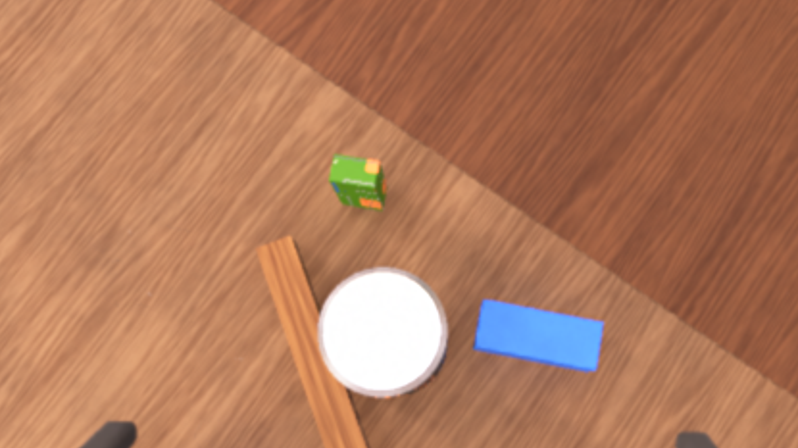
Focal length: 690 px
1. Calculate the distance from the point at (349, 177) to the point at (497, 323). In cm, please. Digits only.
13
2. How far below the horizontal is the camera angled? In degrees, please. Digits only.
76
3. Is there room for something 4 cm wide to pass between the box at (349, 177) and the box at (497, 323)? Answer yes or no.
yes
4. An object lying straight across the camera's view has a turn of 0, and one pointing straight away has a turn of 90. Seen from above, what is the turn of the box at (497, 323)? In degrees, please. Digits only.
12
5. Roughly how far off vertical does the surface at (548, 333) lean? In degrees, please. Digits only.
90
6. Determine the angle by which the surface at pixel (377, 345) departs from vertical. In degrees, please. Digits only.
90
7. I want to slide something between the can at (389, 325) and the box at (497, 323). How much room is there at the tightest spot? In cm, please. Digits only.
2
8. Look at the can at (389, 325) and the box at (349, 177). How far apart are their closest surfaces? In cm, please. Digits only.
6
